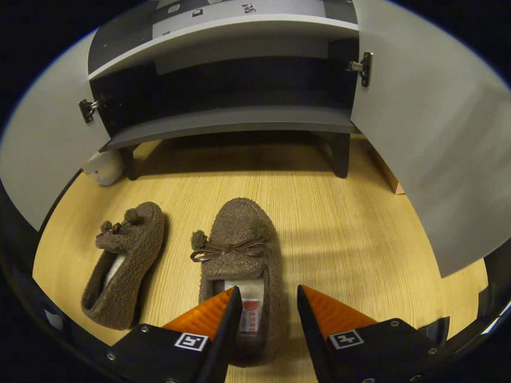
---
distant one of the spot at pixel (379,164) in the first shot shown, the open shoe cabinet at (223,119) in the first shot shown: The spot at pixel (379,164) in the first shot shown
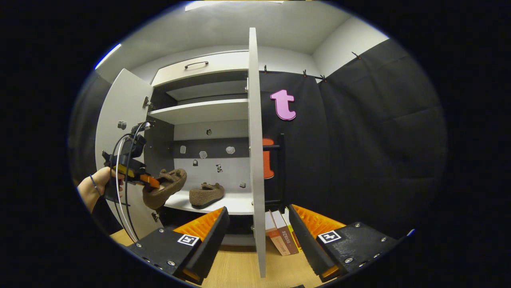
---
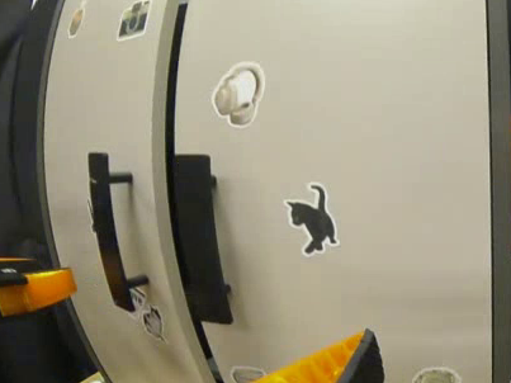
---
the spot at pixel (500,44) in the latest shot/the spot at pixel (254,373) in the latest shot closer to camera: The spot at pixel (500,44) in the latest shot
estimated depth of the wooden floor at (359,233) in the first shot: 27 centimeters
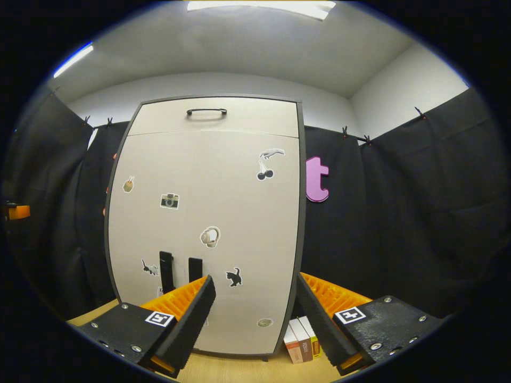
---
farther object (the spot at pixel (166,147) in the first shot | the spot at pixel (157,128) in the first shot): The spot at pixel (166,147) in the first shot
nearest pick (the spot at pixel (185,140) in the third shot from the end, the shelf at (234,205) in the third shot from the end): The shelf at (234,205) in the third shot from the end
